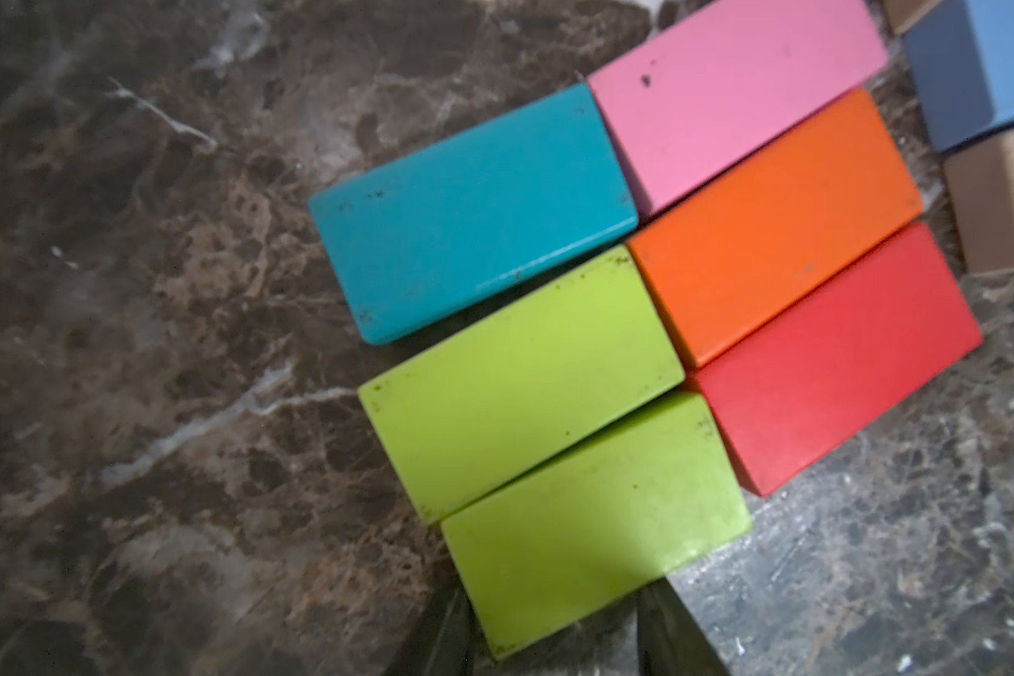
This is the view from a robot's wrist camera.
### Would you mind estimating how wide the green brick at column 531, row 379 is?
A: 2 inches
B: 1 inch
B

### Any idea how wide the orange brick at column 822, row 195 is? A rough figure will do.
1 inch

